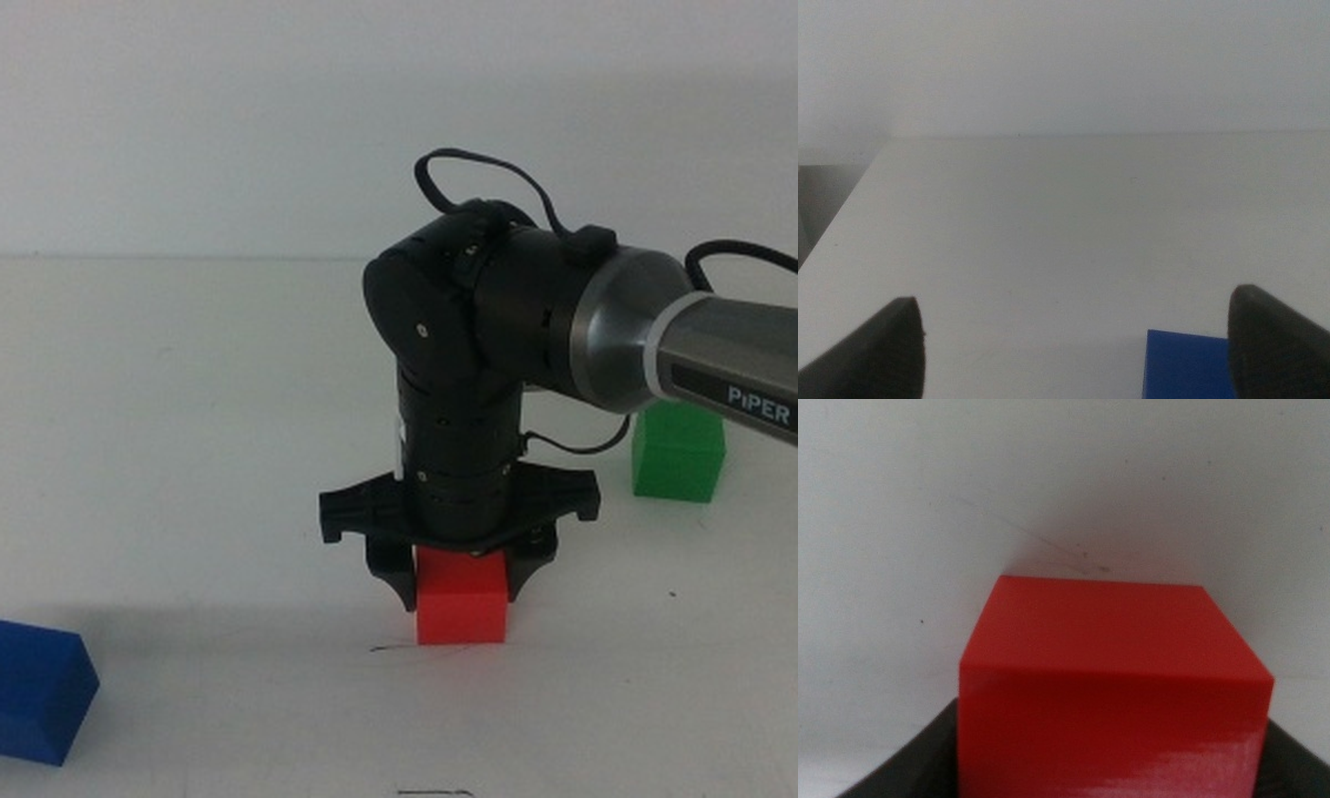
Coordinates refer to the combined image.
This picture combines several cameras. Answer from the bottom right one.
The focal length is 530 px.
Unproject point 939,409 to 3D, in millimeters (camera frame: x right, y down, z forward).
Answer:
(-27, -40, 114)

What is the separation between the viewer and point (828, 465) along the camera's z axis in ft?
0.383

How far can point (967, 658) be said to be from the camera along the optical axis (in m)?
0.082

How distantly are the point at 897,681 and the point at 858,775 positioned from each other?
3.0cm

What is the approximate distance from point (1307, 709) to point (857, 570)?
116mm

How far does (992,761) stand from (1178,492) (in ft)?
0.235

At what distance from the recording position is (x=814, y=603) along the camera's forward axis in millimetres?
125

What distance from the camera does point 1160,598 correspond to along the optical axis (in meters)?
0.117

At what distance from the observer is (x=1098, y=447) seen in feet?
0.384

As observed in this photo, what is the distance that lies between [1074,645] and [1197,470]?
5.5 cm

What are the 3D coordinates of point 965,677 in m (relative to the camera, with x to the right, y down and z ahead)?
(-0.015, 0.012, 0.081)

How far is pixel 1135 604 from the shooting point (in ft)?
0.363

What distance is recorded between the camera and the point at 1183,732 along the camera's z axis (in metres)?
0.084

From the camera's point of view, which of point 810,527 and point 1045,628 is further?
point 810,527

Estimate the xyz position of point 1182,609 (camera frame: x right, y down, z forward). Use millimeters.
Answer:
(25, 2, 112)

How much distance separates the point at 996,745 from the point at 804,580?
0.226 feet

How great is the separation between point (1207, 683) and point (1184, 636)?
16 millimetres

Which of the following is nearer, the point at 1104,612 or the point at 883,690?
the point at 1104,612

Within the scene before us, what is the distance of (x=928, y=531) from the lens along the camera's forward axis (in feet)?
0.397

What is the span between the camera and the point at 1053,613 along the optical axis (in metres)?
0.101

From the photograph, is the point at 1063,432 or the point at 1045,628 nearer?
the point at 1045,628
